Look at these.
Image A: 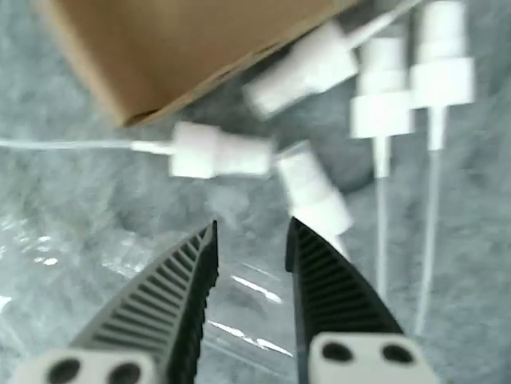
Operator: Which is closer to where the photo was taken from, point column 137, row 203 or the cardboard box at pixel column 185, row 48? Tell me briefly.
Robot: It looks like the cardboard box at pixel column 185, row 48 is nearer.
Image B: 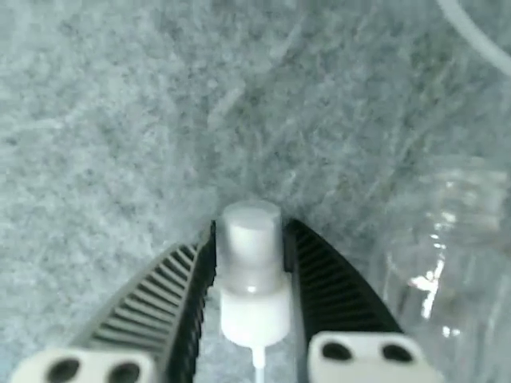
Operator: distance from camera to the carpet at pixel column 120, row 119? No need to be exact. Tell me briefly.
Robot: That's 12 centimeters.
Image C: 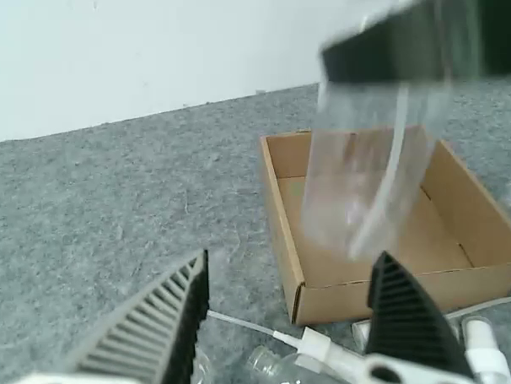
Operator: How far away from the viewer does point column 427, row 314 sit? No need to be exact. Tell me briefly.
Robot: That's 9 centimeters.
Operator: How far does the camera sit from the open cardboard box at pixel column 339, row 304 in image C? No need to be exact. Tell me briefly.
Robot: Estimated at 26 centimeters.
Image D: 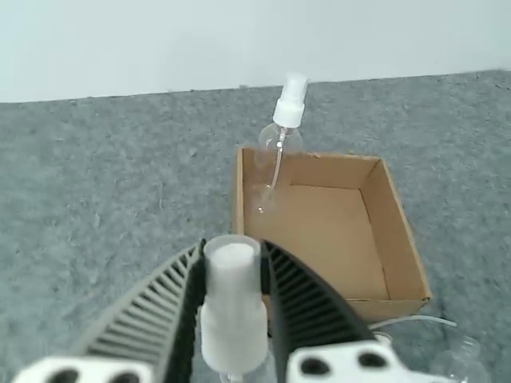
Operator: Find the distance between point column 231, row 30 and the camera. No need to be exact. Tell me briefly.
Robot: Depth: 42 centimeters.
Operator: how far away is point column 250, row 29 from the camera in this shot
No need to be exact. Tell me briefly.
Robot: The camera is 42 centimeters from point column 250, row 29.
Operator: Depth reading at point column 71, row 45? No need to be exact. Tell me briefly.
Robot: Somewhere near 39 centimeters.
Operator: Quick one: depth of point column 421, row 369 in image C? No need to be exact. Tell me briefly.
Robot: That's 8 centimeters.
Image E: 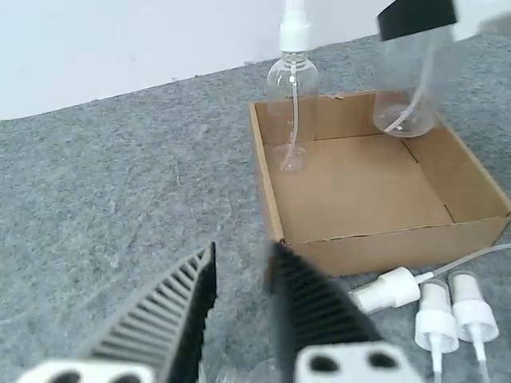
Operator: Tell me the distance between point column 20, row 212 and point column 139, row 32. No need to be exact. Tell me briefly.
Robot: Looks like 26 centimeters.
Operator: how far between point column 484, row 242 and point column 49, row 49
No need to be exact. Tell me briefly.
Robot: approx 50 centimeters
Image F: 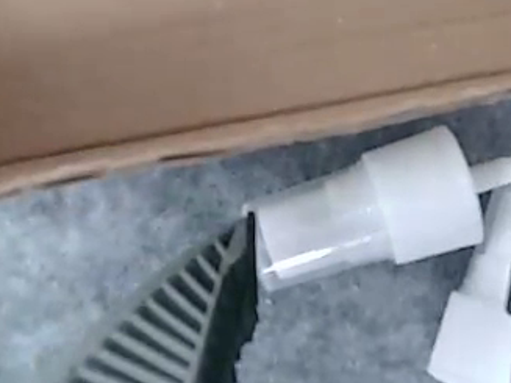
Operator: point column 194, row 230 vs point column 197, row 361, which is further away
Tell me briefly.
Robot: Point column 194, row 230.
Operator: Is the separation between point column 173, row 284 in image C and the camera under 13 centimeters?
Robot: yes
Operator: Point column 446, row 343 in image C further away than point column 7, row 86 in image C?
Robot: no
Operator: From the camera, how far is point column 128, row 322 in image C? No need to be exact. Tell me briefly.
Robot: Approximately 9 centimeters.
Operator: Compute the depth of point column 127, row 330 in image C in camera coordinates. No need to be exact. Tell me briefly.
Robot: It's 9 centimeters away.
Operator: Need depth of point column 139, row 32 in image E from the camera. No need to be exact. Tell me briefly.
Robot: Roughly 47 centimeters from the viewpoint.
